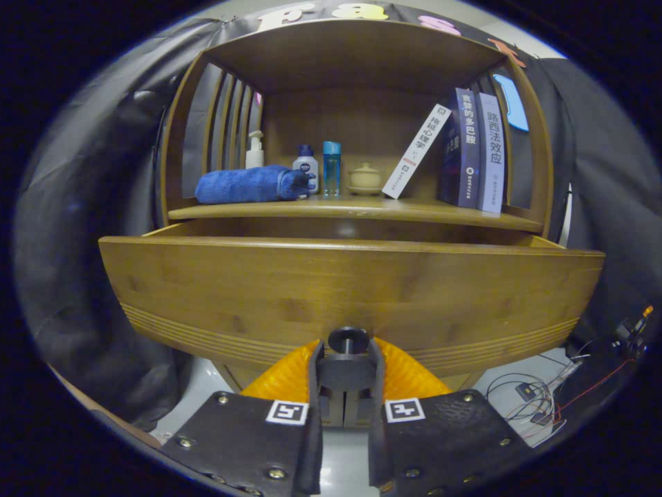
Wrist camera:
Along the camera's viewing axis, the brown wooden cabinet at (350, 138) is 20.2 inches out.
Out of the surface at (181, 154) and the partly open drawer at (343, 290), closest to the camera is the partly open drawer at (343, 290).
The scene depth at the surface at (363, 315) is 5.5 inches.
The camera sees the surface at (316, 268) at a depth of 5.3 inches.
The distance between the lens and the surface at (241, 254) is 5.5 inches.
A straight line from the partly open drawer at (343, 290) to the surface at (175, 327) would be 6.7 inches long.
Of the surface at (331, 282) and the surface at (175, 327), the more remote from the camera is the surface at (175, 327).
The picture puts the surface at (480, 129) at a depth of 10.2 inches.
